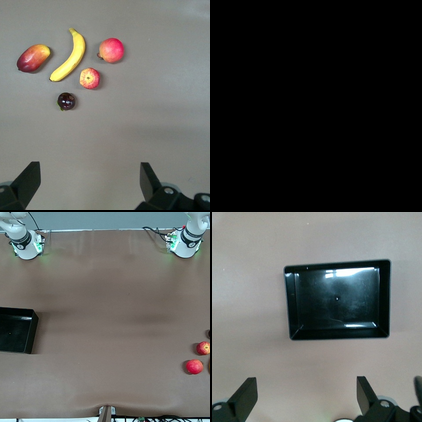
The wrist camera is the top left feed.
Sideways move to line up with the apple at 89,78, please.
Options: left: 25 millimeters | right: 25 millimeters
left: 25 millimeters
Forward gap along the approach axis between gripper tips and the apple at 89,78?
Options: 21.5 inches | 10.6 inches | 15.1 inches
15.1 inches
